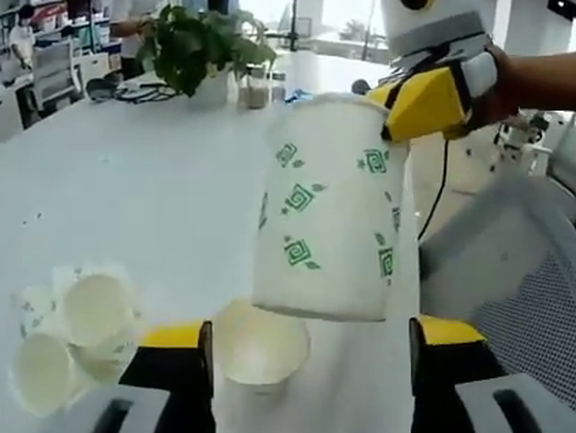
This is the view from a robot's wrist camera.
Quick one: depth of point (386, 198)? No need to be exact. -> 4 inches.
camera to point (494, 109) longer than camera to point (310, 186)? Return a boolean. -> True
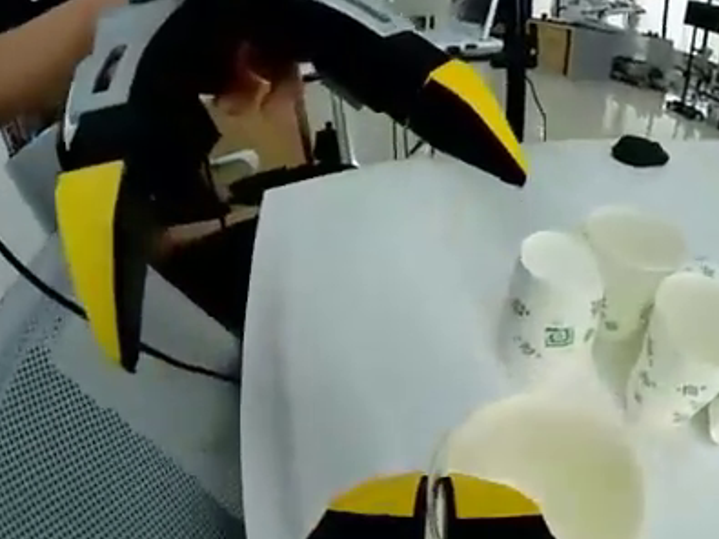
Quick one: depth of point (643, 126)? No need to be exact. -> 98 inches.
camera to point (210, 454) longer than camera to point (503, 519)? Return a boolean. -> True
